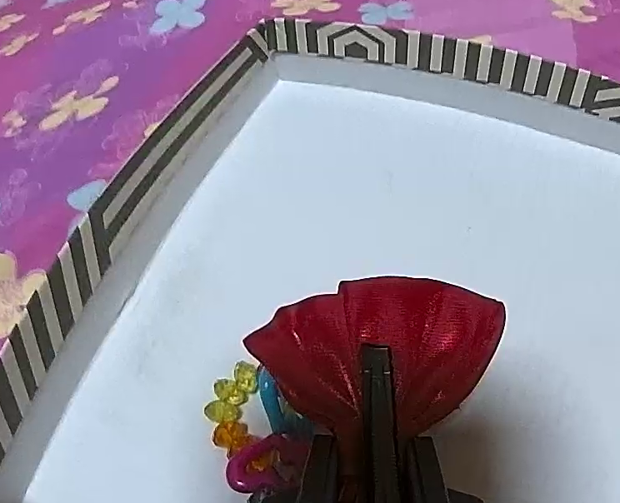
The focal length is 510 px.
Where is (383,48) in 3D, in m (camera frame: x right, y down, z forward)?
(0.030, -0.089, 0.211)

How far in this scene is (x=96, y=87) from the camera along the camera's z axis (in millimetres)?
281

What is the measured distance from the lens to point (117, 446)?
0.14 m

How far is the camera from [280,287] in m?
0.17

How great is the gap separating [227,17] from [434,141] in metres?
0.19

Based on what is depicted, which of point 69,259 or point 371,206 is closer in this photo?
point 69,259

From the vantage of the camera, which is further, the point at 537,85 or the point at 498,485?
the point at 537,85

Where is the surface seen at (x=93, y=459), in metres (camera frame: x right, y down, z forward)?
(-0.069, 0.061, 0.140)

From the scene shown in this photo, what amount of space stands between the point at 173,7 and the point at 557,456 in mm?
357

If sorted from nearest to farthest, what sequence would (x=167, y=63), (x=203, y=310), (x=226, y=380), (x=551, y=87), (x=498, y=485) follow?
(x=498, y=485) < (x=226, y=380) < (x=203, y=310) < (x=551, y=87) < (x=167, y=63)

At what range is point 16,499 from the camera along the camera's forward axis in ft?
0.42

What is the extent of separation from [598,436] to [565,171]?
11.1 cm

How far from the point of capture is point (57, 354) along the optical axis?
0.479ft

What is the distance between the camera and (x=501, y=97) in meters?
0.20

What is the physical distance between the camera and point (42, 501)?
133 mm

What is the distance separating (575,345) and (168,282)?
0.454 feet

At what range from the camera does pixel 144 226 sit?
178mm

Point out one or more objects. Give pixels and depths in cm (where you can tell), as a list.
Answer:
- striped-rim tray (176,154): 18.7 cm
- red mesh pouch (439,343)
